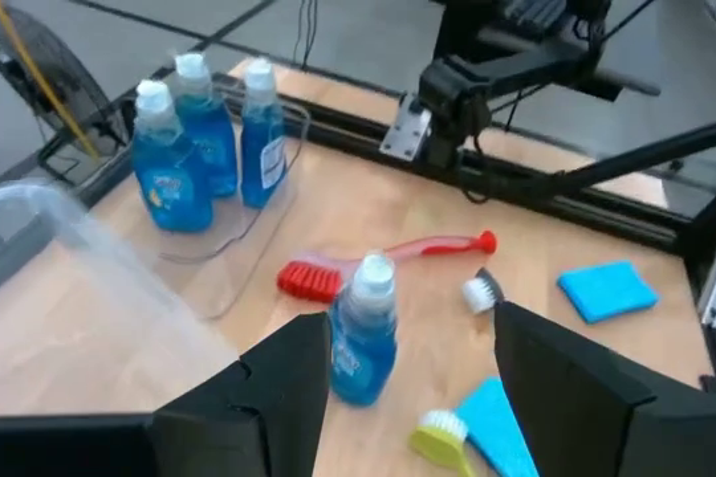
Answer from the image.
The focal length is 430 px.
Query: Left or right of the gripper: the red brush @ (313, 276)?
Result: Left.
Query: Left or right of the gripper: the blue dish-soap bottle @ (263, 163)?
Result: Left.
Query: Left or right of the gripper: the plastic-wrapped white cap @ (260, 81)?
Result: Left.
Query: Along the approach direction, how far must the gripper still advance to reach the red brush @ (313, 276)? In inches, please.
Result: 12.1 inches.
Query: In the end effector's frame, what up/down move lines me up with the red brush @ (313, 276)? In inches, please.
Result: 5.0 inches down.
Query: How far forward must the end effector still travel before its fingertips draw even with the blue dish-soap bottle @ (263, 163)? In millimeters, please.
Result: 388 millimeters.
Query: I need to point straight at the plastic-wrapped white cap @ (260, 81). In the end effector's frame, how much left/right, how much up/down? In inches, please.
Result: 4.7 inches left, 2.4 inches up.
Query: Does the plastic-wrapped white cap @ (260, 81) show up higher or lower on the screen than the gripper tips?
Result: Higher.
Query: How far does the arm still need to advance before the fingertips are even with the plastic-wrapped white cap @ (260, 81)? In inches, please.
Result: 14.1 inches.
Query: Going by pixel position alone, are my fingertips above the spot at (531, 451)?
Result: Yes.
